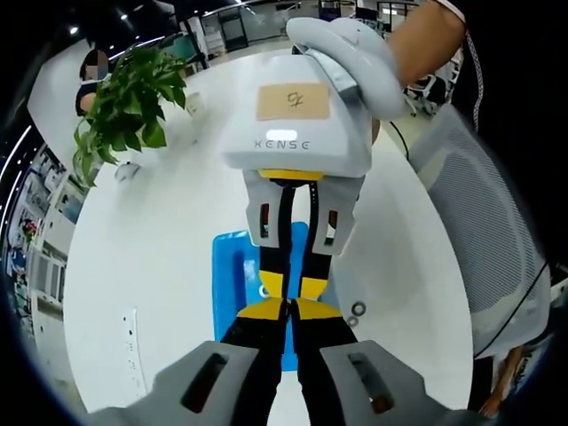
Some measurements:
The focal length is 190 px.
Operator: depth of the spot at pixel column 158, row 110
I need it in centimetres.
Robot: 31.3 centimetres
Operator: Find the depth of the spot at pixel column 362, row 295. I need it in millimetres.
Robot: 215 millimetres
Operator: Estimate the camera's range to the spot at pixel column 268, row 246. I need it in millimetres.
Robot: 145 millimetres
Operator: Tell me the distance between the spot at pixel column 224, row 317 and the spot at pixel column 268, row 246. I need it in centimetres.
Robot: 12.3 centimetres
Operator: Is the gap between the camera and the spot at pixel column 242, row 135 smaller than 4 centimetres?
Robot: no
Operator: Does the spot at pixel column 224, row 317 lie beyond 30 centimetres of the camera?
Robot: no
